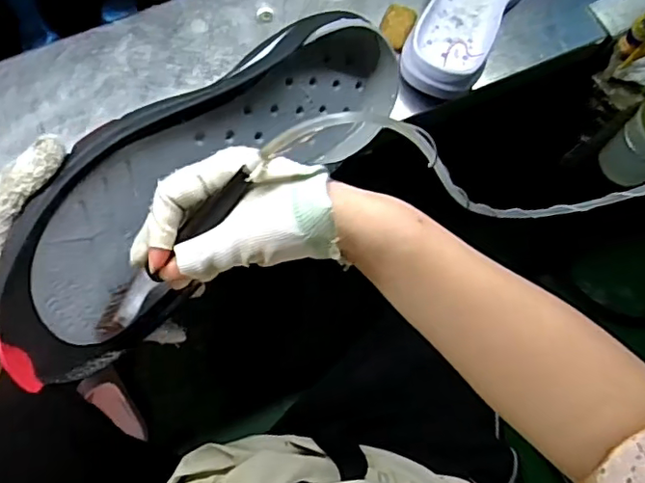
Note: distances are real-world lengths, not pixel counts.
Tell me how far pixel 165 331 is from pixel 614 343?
11.12 inches

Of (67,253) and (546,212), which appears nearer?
(67,253)

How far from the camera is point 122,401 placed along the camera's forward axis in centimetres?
112.5

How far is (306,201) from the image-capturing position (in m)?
0.31

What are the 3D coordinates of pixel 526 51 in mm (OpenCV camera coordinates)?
(216, -203, 621)

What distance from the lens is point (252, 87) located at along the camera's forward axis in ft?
1.32

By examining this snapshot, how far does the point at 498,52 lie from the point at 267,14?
0.827ft

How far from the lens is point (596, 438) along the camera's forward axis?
320 millimetres

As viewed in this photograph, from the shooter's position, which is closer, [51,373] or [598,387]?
[598,387]

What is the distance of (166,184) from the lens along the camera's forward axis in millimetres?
328

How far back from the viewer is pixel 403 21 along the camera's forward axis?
61.4cm

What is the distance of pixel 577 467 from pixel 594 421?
0.127 feet

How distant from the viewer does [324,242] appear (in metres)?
0.31

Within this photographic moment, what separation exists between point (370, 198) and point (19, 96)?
43.6 cm

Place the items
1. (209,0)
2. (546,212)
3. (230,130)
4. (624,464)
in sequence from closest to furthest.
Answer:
(624,464)
(230,130)
(546,212)
(209,0)

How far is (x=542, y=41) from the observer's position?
2.046 feet

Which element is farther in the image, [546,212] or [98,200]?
[546,212]

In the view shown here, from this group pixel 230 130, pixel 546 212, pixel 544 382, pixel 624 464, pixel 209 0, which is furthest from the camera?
pixel 209 0

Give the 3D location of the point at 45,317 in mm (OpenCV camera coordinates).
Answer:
(-169, 46, 347)

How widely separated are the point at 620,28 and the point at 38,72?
619 millimetres

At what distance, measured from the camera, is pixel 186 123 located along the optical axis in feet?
1.25

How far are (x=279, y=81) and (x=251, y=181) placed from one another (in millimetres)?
139

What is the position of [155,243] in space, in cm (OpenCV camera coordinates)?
(-9.6, 0.1, 32.9)
